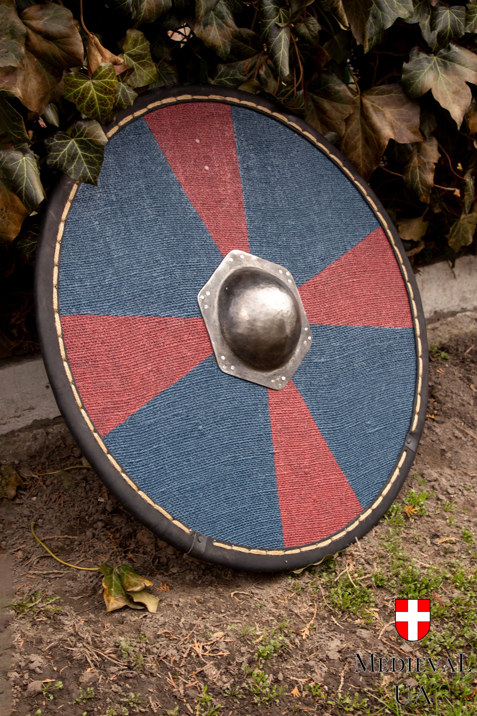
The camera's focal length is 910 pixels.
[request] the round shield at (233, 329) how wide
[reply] 0.79 m
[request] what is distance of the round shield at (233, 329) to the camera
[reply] 1.45 m
